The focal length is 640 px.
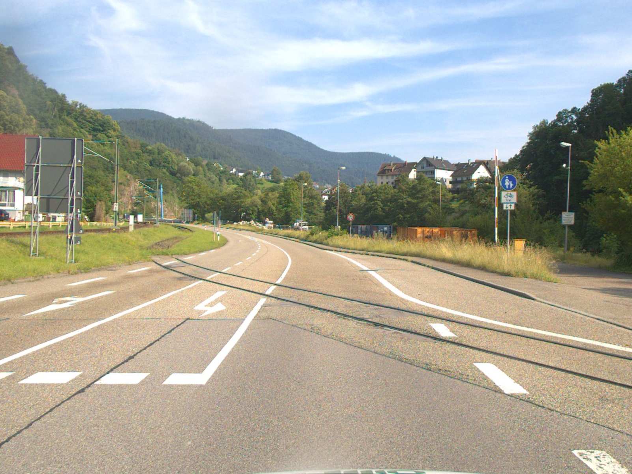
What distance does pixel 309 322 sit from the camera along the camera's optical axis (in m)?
10.5

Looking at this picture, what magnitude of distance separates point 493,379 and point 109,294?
36.7ft

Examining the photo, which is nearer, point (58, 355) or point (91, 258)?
point (58, 355)

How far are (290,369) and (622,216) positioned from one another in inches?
1106

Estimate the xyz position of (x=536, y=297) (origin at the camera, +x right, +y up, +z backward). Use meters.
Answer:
(5.28, -1.38, -15.10)

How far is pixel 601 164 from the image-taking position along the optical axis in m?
33.0

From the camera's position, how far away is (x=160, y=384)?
241 inches

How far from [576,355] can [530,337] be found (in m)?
1.34

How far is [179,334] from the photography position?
30.2 ft

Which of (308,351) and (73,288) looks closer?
(308,351)

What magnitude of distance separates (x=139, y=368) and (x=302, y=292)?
885cm

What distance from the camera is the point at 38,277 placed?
799 inches

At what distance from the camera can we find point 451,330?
979 centimetres

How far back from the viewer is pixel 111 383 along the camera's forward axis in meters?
6.12

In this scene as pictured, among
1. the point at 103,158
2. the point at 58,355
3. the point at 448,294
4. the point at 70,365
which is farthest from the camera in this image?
the point at 103,158

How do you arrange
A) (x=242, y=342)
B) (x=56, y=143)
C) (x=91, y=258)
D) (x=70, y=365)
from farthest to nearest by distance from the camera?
(x=91, y=258)
(x=56, y=143)
(x=242, y=342)
(x=70, y=365)

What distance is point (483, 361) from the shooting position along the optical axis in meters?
7.36

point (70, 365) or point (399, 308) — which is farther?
point (399, 308)

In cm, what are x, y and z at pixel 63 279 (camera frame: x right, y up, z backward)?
(-769, -124, -1974)

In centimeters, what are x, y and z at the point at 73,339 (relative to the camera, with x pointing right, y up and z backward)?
(-327, -131, -874)

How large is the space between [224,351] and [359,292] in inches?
312

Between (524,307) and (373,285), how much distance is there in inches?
222

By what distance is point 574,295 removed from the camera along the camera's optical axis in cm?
1494
